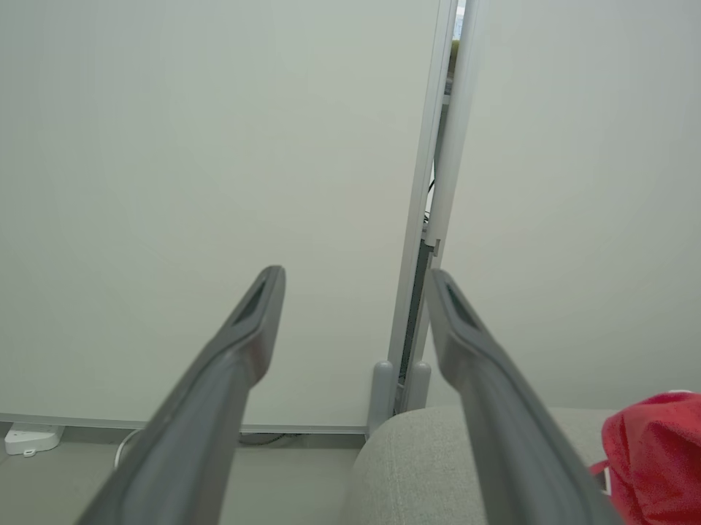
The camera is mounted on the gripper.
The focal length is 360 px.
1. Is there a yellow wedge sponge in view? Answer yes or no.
no
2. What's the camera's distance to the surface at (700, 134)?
61.4 cm
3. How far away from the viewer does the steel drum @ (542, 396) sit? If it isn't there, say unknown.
unknown
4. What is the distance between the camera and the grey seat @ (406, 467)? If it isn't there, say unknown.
35.8 cm
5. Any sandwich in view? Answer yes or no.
no
